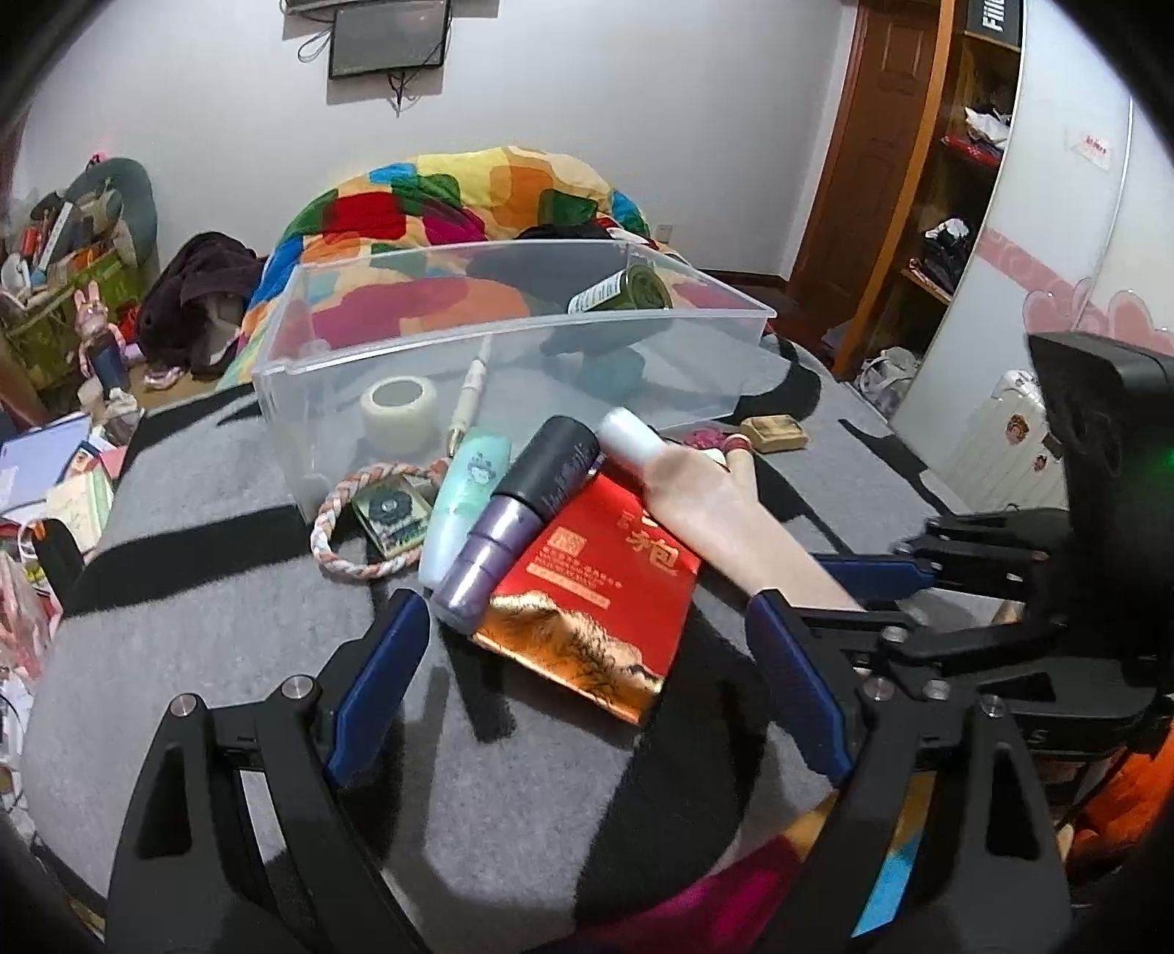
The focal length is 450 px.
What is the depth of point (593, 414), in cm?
22.0
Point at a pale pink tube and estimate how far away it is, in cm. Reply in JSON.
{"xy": [698, 501], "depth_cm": 16.9}
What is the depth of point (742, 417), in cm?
27.8
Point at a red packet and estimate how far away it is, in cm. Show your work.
Pixel: (593, 604)
Edge pixels: (526, 550), (681, 631)
Apparent size = √((681 − 526)² + (631 − 550)²) = 175 px
Real size ≈ 5.3 cm
Distance = focal length × real size / apparent size = 450 × 5.3 / 175 = 13.6 cm
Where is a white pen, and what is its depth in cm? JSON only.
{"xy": [475, 382], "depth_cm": 17.6}
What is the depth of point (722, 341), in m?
0.227
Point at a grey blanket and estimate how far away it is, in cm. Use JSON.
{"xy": [515, 816], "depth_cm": 9.8}
